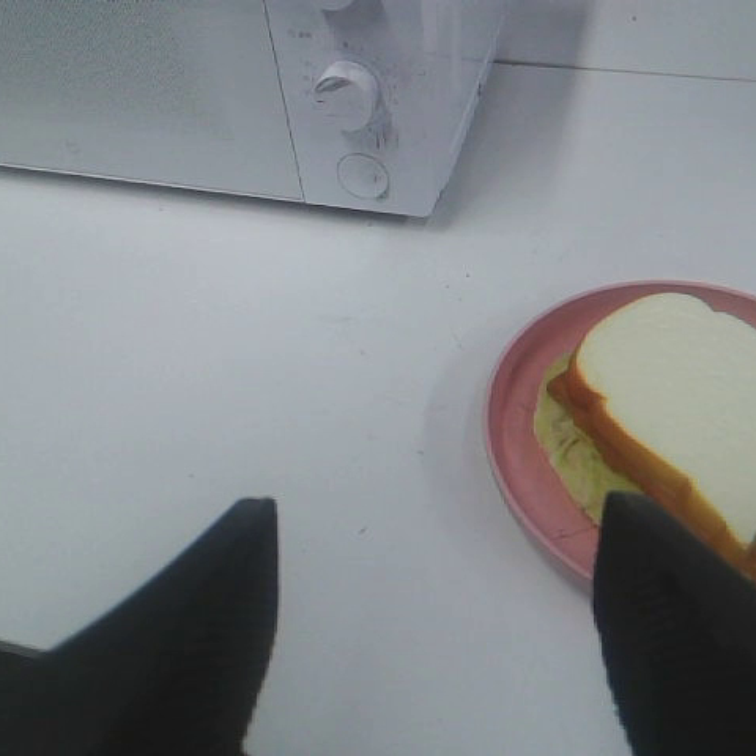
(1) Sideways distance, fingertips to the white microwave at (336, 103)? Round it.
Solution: Maybe 0.05 meters to the left.
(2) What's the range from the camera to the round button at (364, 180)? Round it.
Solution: It's roughly 0.53 meters from the lens.
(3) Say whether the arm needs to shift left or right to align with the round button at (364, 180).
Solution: Left!
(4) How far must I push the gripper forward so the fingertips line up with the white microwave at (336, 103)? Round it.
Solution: Around 0.39 meters to go.
